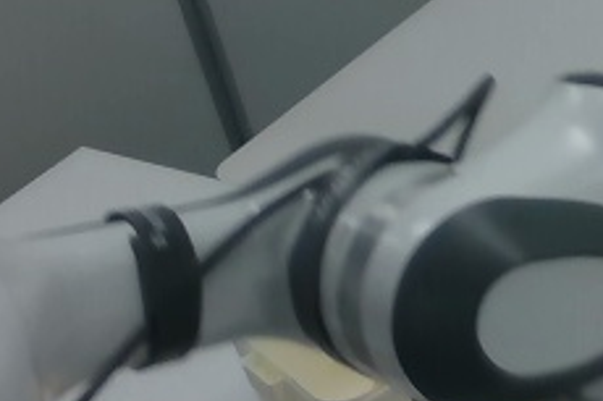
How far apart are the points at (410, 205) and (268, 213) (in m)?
0.090
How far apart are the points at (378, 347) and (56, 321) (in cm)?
12.2
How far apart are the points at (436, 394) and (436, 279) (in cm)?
4.7
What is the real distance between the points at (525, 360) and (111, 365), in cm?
17.0
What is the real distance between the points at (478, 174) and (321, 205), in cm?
7.6
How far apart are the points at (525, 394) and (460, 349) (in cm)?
3.5
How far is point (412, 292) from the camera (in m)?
0.585
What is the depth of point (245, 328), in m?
0.678
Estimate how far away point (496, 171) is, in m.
0.612
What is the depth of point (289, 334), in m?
0.682
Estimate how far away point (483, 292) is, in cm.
58.3
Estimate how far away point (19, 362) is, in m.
0.522
